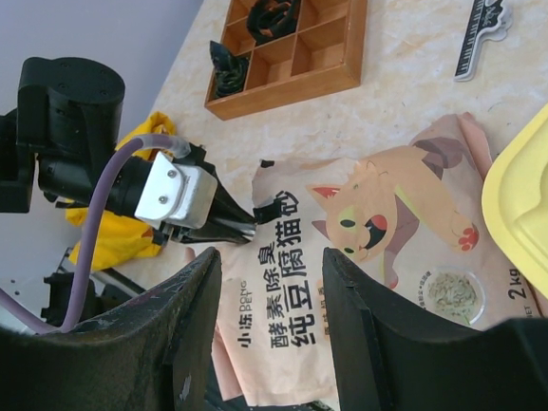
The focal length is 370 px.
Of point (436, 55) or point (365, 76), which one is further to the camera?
point (365, 76)

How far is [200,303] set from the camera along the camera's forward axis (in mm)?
105

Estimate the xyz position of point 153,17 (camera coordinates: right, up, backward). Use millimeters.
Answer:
(-280, 437, -862)

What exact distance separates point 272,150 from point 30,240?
21.89 inches

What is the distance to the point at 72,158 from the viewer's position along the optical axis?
309mm

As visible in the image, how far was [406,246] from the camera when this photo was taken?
32.9 cm

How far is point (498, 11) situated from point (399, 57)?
120 mm

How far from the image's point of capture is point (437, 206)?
1.065 feet

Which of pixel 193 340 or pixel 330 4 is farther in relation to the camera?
pixel 330 4

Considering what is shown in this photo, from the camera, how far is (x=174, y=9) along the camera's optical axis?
0.898 m

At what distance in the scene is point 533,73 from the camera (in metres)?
0.381

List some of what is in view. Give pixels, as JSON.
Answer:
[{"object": "pouch", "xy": [359, 257]}]

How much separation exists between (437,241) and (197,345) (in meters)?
0.273

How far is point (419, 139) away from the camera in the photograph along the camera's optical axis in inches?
15.27

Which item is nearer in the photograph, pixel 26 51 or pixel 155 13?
pixel 26 51

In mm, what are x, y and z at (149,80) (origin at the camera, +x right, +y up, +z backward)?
(-294, 297, -883)

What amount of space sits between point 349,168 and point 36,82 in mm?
261

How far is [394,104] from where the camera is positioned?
0.466 m
